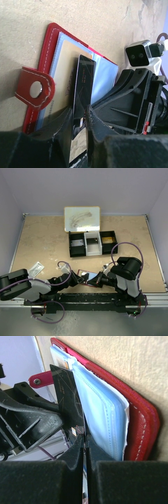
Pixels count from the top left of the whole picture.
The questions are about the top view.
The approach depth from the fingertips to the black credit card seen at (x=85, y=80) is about 1.0 inches.
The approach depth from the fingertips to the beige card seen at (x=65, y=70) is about 0.7 inches.
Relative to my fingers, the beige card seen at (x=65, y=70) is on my left.
